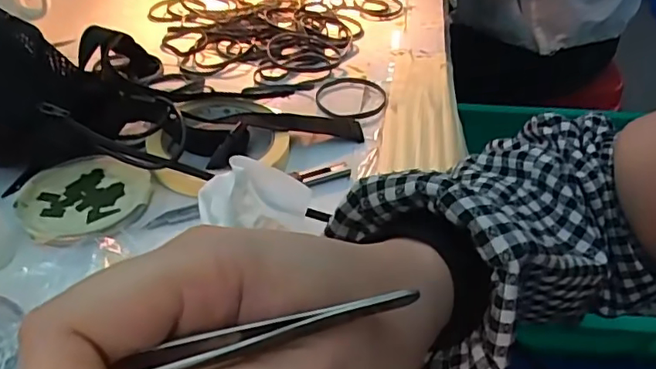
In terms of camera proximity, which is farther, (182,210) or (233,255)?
(182,210)

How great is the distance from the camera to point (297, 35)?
539 millimetres

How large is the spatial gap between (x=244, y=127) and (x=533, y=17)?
2.522 ft

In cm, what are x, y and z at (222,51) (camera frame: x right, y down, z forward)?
(-10.4, -13.1, 55.6)

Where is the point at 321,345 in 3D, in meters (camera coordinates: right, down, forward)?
(-0.002, 0.041, 0.145)

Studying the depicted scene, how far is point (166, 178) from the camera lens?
0.39m

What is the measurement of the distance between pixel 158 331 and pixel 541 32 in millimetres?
1022

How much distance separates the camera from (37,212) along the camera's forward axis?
14.50 inches

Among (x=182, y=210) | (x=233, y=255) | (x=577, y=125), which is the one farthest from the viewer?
(x=182, y=210)

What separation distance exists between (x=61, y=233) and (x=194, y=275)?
24.4 cm

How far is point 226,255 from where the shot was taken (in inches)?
5.74

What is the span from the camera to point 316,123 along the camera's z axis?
1.453 ft

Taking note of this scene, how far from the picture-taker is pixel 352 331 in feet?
0.49

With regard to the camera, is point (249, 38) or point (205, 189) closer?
point (205, 189)

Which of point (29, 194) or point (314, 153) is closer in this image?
point (29, 194)

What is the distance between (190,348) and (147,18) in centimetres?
55.2

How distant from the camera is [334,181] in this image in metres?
0.39

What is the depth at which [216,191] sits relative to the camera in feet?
1.06

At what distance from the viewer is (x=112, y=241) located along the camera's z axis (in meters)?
0.34

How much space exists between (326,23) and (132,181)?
28.4 centimetres

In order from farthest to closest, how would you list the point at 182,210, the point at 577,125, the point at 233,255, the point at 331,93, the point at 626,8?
the point at 626,8, the point at 331,93, the point at 182,210, the point at 577,125, the point at 233,255

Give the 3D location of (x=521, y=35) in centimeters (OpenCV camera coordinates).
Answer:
(35.2, -27.0, 101.3)

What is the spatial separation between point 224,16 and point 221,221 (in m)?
0.36
